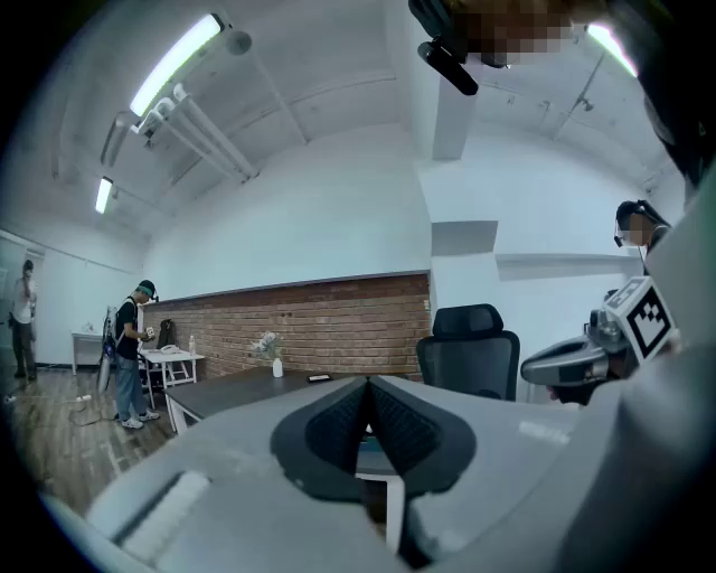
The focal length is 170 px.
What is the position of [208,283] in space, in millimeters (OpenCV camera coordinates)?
(-1612, -49, 1431)

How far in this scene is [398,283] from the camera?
115.2 cm

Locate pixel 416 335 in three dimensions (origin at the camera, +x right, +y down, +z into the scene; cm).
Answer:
(36.6, 31.0, 106.3)

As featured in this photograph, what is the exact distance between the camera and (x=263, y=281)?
124.9 centimetres

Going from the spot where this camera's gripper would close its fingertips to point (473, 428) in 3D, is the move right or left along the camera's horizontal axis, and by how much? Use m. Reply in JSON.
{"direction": "right", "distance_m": 0.035}

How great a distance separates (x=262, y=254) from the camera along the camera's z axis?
1309 mm

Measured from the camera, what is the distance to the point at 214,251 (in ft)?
4.948

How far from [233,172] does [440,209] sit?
7.193ft

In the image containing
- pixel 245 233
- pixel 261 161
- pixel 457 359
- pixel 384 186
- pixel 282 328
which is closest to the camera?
pixel 457 359

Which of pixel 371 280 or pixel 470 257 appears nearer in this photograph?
pixel 470 257

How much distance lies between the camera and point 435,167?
0.897 m

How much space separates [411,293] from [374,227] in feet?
1.711

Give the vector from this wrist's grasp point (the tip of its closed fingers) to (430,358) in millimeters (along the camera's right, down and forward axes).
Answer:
(341, 303, 675)

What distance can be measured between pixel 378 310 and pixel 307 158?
5.562 feet

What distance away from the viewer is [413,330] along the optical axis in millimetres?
1073

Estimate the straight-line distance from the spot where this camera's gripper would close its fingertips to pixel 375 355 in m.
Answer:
1.065

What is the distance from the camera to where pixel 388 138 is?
4.286 feet

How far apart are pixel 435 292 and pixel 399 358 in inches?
19.33

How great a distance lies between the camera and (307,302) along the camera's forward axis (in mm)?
1275

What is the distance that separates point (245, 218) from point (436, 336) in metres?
1.965

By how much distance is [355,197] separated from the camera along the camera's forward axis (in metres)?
1.217

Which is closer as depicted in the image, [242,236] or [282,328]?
[282,328]

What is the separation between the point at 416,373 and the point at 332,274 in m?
0.863

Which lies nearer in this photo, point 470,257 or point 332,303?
point 470,257

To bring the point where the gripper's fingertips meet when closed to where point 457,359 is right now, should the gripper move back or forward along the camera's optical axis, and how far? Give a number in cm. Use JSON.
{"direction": "forward", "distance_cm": 62.6}

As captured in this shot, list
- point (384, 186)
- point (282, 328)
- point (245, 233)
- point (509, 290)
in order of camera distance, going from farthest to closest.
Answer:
point (245, 233) → point (282, 328) → point (384, 186) → point (509, 290)

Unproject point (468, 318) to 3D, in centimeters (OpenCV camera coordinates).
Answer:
(53.1, 15.0, 75.2)
